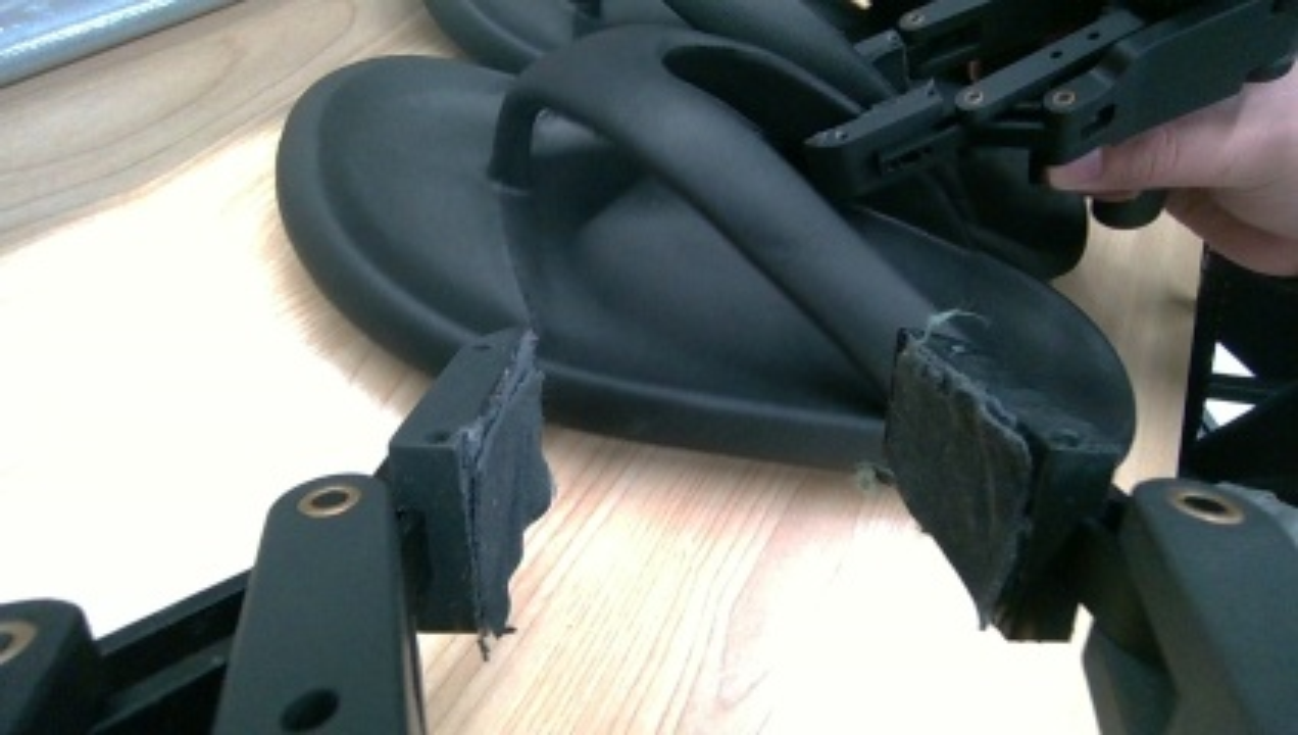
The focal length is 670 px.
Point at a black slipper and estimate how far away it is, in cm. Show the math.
Position in the image: (714, 295)
Endpoints: (682, 443), (742, 46)
Span in pixels = √((742 − 682)² + (443 − 46)²) = 402 px
True span ≈ 11.2 cm
Depth = focal length × true span ÷ span in pixels = 670 × 11.2 ÷ 402 = 18.7 cm
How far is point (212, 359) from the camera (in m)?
0.155
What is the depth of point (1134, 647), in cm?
6.5
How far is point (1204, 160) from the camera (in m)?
0.200
